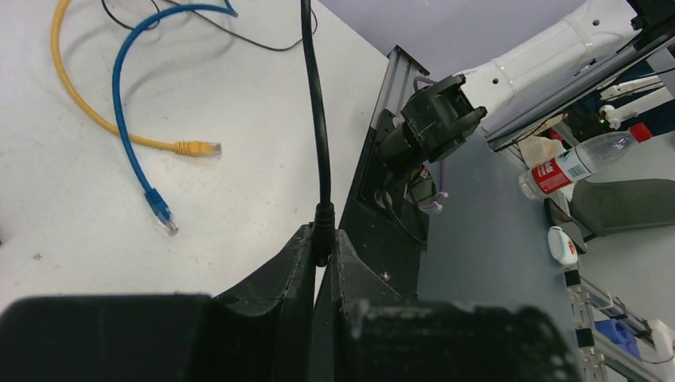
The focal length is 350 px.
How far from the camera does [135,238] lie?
28.5cm

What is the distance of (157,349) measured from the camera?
0.099ft

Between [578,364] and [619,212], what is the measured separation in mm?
1969

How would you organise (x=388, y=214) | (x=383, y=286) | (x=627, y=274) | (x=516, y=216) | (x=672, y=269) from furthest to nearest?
(x=627, y=274)
(x=672, y=269)
(x=516, y=216)
(x=388, y=214)
(x=383, y=286)

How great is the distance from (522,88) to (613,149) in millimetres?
375

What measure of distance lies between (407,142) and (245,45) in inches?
9.92

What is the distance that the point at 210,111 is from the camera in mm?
383

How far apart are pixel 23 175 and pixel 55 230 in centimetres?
5.0

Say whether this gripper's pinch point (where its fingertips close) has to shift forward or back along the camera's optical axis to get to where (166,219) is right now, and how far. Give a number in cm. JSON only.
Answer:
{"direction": "forward", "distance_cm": 14.8}

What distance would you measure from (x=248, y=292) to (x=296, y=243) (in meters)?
0.04

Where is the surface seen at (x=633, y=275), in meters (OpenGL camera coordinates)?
(1.681, -0.454, -1.922)

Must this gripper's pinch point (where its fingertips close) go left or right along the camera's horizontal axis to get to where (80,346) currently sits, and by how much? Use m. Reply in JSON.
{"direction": "left", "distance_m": 0.018}

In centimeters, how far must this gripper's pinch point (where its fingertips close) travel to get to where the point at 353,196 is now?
29.9

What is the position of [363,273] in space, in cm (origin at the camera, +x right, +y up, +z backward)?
(0.8, -2.1, -9.4)

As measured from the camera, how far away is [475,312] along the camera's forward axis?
33 mm

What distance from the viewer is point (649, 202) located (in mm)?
1922

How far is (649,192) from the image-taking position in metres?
1.93

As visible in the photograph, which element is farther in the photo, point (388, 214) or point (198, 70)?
point (388, 214)

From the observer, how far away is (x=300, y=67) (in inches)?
19.86

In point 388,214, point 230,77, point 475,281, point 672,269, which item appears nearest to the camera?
point 230,77

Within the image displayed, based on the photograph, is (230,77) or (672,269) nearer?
(230,77)

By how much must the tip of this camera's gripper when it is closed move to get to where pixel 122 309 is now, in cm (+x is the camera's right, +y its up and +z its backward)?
(-1.5, 0.6, 11.7)

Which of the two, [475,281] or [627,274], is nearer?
[475,281]

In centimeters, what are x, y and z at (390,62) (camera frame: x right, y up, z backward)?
(10.5, 25.5, -66.0)

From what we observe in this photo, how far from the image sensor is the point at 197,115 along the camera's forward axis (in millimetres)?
371

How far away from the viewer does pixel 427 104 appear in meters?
0.41

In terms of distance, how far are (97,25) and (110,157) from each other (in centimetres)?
15.7
